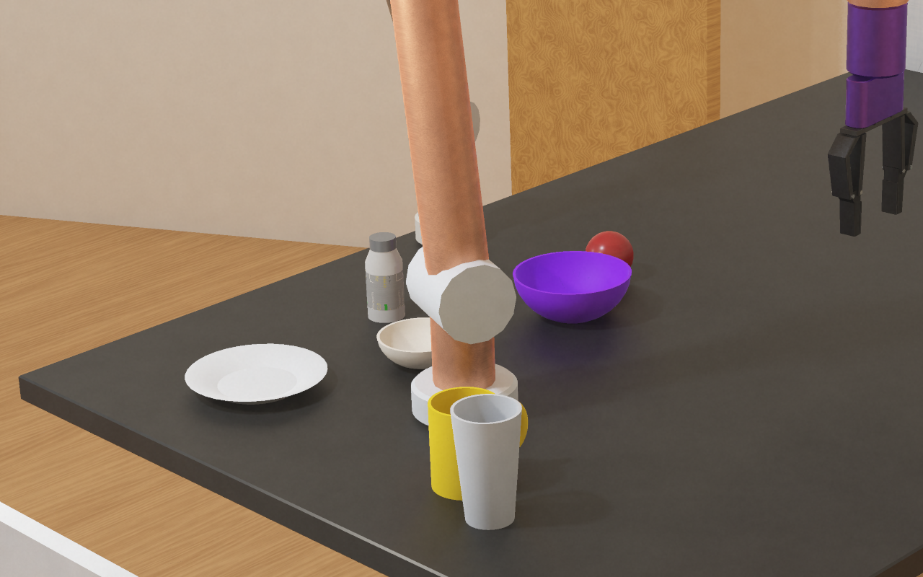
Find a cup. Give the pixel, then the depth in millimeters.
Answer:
[487, 457], 2101 millimeters

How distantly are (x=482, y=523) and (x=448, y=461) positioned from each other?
0.078m

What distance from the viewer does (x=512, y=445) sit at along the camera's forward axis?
210.7 cm

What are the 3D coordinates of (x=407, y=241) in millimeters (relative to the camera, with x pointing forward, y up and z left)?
(2849, 58, 67)

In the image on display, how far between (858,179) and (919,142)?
72.9cm

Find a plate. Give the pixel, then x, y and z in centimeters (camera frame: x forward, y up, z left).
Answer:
(256,373), at (248.0, -9.1, 22.0)

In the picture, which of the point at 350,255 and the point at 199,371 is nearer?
the point at 199,371

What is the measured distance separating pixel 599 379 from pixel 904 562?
0.478m

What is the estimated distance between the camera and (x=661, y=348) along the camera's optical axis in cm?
251.3

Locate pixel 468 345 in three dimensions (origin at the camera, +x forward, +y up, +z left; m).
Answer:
(2.318, -0.057, -0.007)

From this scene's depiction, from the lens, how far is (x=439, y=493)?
2204 mm

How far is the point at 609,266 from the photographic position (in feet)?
8.653

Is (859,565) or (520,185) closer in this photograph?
(859,565)

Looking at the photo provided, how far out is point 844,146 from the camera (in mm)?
2412

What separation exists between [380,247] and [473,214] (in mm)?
324

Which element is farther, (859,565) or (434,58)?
(434,58)

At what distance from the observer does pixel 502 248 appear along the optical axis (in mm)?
2813

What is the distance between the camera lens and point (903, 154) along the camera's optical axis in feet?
8.171

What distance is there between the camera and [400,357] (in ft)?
8.062
